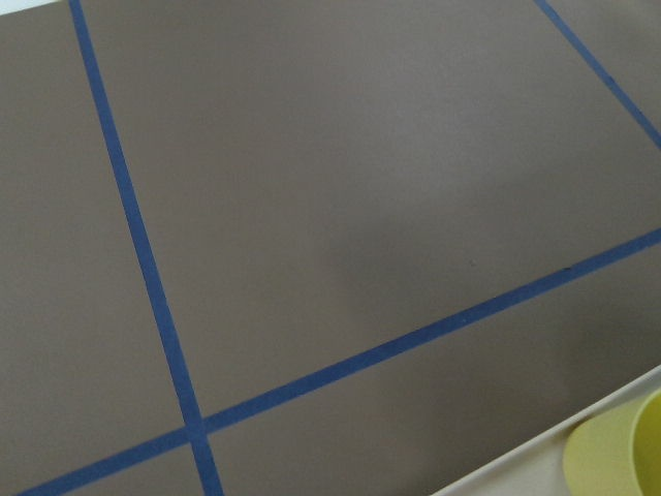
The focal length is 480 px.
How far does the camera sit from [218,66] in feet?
1.320

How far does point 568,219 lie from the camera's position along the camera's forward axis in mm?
352

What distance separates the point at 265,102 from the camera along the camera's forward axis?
388 millimetres

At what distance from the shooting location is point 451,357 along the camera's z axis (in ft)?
1.004

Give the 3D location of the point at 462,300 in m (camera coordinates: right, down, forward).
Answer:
(0.088, 0.033, 0.322)

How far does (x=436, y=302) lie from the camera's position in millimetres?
321

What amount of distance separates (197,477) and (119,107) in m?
0.281

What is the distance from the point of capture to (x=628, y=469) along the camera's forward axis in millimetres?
203

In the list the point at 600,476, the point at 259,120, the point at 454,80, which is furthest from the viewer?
the point at 454,80

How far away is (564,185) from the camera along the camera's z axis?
1.194 feet

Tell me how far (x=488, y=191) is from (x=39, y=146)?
0.339m

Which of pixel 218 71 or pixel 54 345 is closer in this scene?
pixel 54 345

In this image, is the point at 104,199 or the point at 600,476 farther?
the point at 104,199

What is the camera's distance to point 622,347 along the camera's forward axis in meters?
0.312

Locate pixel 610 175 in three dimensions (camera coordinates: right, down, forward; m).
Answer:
(0.216, -0.058, 0.369)

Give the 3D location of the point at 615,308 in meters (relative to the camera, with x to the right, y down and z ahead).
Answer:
(0.192, 0.039, 0.323)

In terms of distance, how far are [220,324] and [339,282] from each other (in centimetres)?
8.3

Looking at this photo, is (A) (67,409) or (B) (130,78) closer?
(A) (67,409)

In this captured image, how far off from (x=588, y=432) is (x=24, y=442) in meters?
0.315

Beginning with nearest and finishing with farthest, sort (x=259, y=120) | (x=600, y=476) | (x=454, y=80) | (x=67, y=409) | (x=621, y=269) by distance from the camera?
(x=600, y=476), (x=67, y=409), (x=621, y=269), (x=259, y=120), (x=454, y=80)

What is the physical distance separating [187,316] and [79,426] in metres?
0.087

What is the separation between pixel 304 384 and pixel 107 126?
0.817ft

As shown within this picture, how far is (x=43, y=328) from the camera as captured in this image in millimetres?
304
